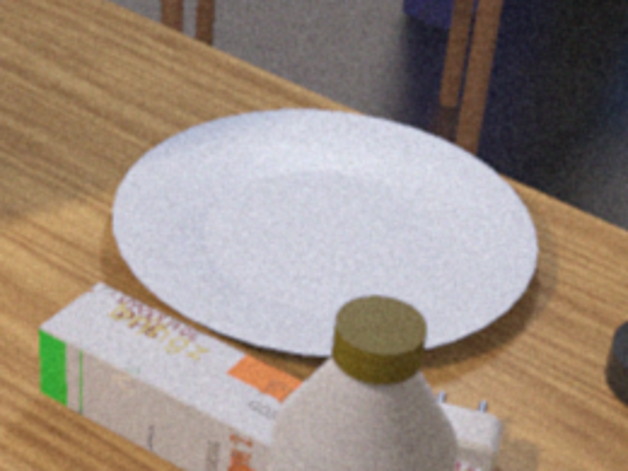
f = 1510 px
* **the plate at 322,228 vs point 440,440 nearer:** point 440,440
* **point-to-point distance the plate at 322,228–point 90,175:** 133 millimetres
* **camera depth of point 312,100:** 910 millimetres
* **camera-to-point 184,64 distance:** 932 millimetres
* **point 385,327 distance from lens:** 480 millimetres
* **farther from camera (point 409,160 vs point 324,433):** point 409,160
* **point 312,100 to point 184,64 dist:** 86 millimetres
